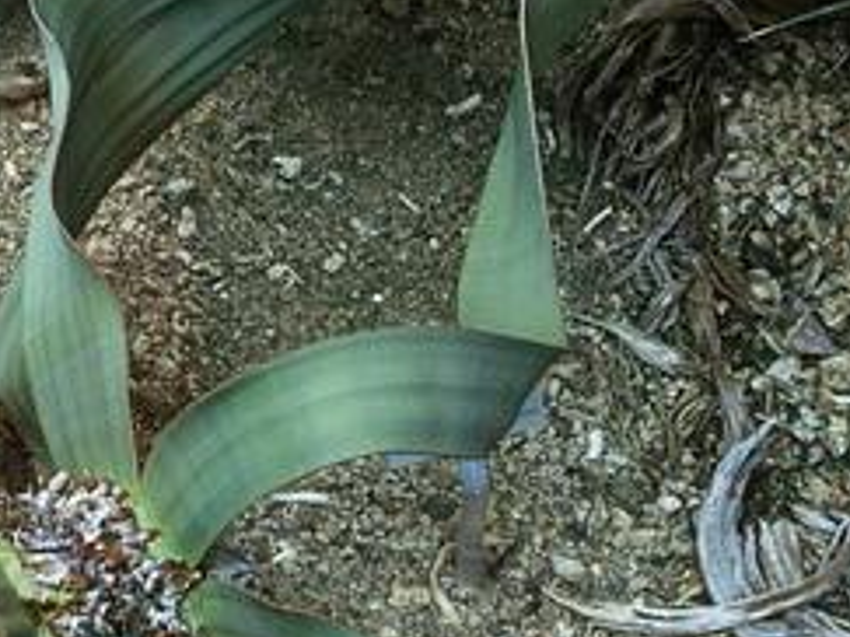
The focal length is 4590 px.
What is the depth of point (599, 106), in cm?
246.5
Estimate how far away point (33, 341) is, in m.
2.258
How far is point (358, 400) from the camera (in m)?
2.181
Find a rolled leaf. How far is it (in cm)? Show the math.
Location: (330, 421)
Endpoints: (141, 488), (550, 348)
Size in the image = √((550 − 141)² + (488 − 348)²) = 432 px
True size ≈ 20.6 cm
Depth = focal length × true size / size in the image = 4590 × 20.6 / 432 = 218.9 cm
